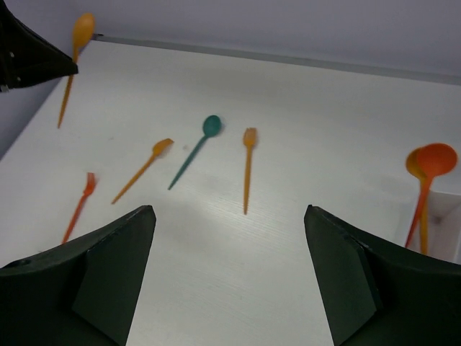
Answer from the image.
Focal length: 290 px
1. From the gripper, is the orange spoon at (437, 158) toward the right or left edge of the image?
right
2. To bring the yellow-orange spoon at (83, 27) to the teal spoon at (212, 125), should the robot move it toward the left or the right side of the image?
right
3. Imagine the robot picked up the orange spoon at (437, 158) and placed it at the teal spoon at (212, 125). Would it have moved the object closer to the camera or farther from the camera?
farther
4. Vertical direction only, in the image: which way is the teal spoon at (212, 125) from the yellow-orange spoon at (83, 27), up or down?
down
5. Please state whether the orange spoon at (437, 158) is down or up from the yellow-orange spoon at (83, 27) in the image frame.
down
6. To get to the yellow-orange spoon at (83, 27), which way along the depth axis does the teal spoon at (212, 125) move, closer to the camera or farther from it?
closer
